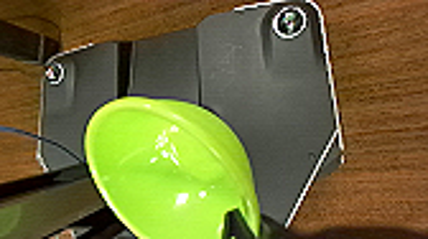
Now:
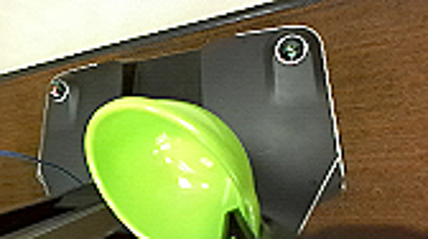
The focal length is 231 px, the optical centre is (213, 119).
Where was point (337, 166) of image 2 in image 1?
[335, 140]
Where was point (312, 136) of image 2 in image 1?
[310, 110]
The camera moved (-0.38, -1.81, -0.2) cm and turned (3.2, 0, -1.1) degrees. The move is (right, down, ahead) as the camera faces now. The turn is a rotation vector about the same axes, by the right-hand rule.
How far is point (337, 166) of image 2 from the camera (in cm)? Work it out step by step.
In image 1: (335, 140)
Lens distortion: small
Corrected for the turn = (335, 140) rotated by (-3.2, 0, 1.1) degrees = (335, 155)
Parallax in y = 155 - 166 = -11 px
Pixels from centre = 155 - 119 = 36 px
Depth = (focal length × move down - pixels from centre × move ahead) / parallax = (231 × (-1.81) - 36 × (-0.2)) / (-11) = (-418.11 - (-7.2)) / (-11) = -410.91 / (-11) = 37.4 cm
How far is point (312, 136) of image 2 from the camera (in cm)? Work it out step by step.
In image 1: (310, 110)
Lens distortion: small
Corrected for the turn = (310, 110) rotated by (-3.2, 0, 1.1) degrees = (310, 125)
Parallax in y = 125 - 136 = -11 px
Pixels from centre = 125 - 119 = 6 px
Depth = (focal length × move down - pixels from centre × move ahead) / parallax = (231 × (-1.81) - 6 × (-0.2)) / (-11) = (-418.11 - (-1.2)) / (-11) = -416.91 / (-11) = 37.9 cm
